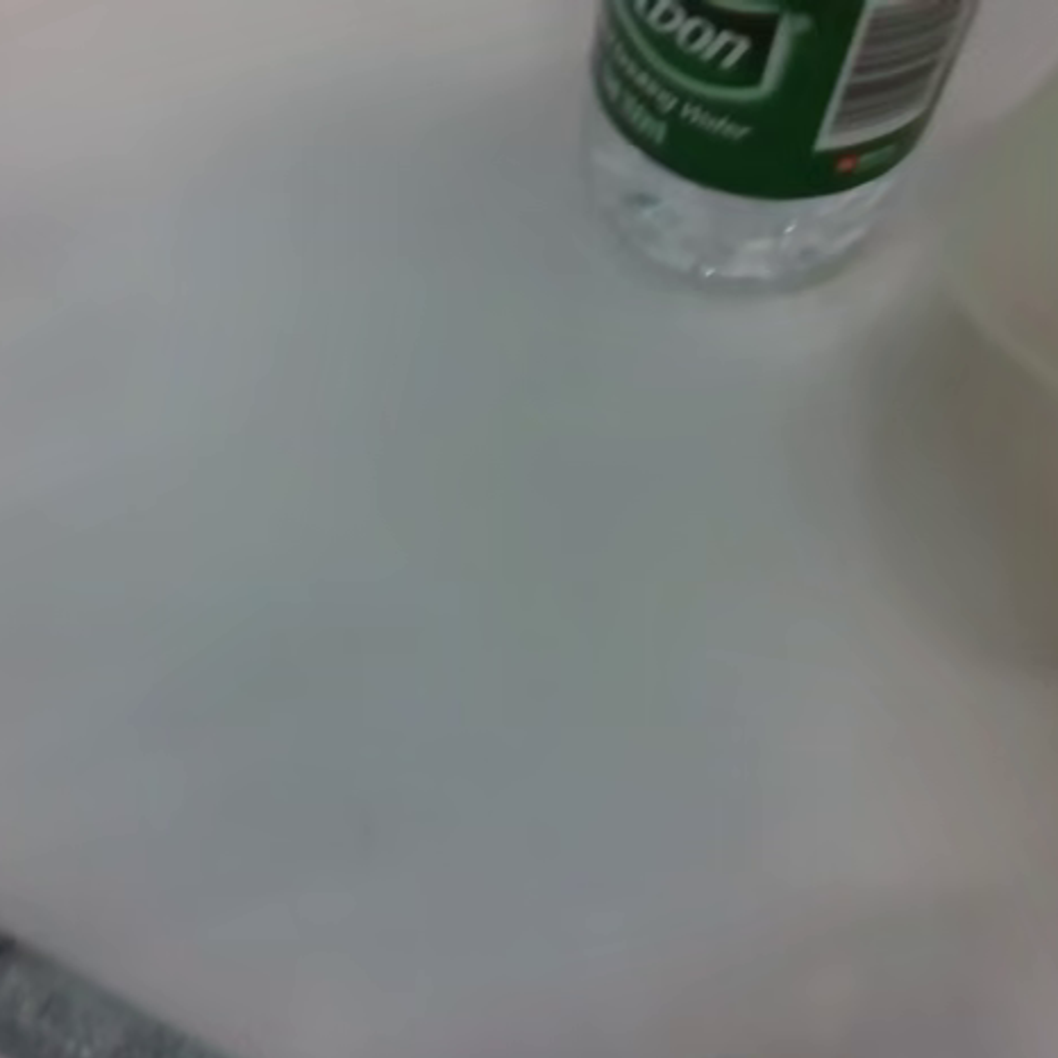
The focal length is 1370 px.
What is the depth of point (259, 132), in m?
0.273
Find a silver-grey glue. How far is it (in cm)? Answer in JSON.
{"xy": [28, 1004], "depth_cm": 19.1}
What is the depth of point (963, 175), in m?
0.270
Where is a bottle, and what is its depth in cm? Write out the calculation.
Location: (777, 128)
Endpoints: (589, 145), (916, 145)
Size in pixels = 916 - 589 = 327 px
Physical size ~ 5.6 cm
Depth = focal length * physical size / size in pixels = 1370 * 5.6 / 327 = 23.5 cm
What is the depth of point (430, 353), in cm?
25.1
